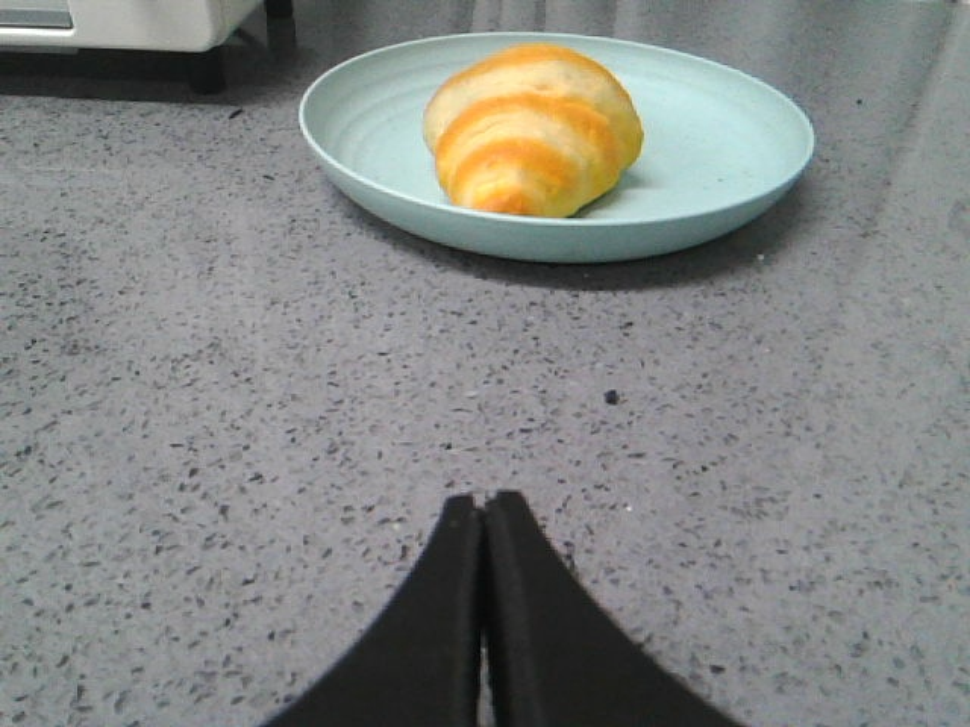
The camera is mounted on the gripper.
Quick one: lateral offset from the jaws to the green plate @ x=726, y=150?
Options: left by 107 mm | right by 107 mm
right by 107 mm

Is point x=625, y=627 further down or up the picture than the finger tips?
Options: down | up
down

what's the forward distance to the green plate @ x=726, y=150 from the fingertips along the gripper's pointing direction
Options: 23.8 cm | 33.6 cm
23.8 cm

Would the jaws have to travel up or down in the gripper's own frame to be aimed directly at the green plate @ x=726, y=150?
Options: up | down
up

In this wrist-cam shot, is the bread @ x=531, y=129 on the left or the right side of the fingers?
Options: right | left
right

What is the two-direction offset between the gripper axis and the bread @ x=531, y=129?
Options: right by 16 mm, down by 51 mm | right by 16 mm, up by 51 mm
right by 16 mm, up by 51 mm

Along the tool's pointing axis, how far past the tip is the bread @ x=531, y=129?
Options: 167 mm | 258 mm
167 mm

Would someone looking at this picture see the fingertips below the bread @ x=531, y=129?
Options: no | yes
yes

